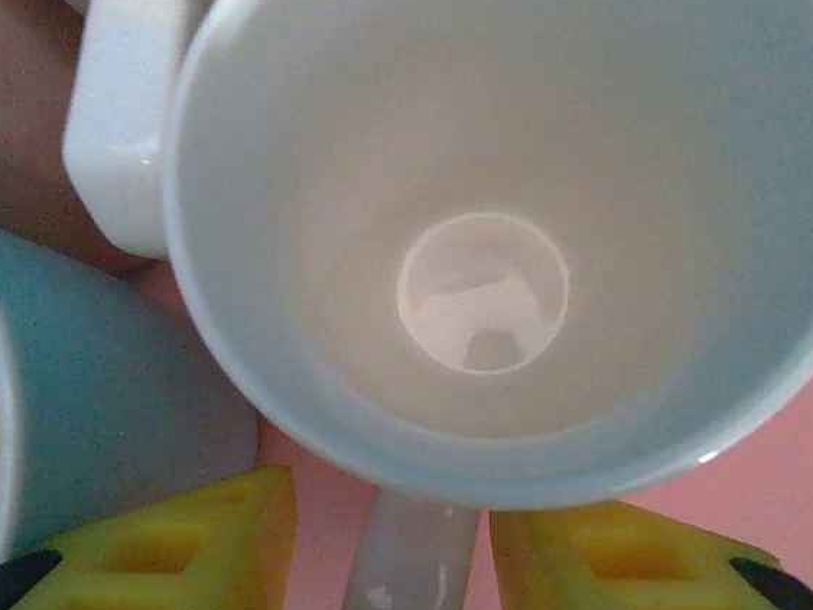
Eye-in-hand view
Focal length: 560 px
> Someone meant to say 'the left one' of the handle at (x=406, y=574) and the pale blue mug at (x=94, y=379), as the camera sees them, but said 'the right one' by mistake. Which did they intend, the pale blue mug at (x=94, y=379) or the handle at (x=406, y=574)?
The pale blue mug.
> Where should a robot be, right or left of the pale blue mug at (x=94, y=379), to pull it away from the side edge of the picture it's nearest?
Right.
